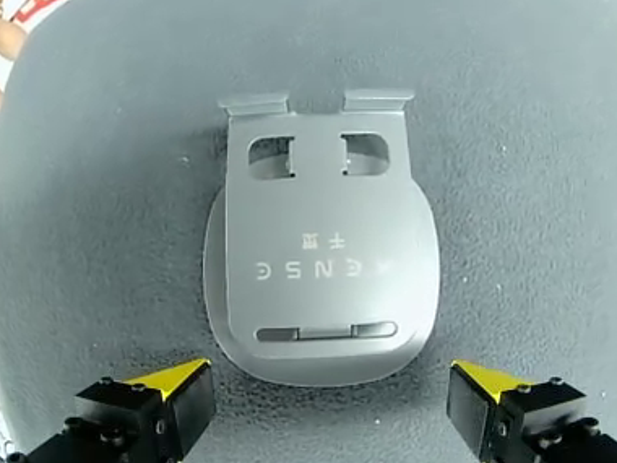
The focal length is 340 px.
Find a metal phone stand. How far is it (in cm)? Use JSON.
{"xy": [322, 259], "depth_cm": 10.1}
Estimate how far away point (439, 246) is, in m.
0.122
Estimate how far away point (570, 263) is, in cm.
12.2
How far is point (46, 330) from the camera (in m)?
0.113
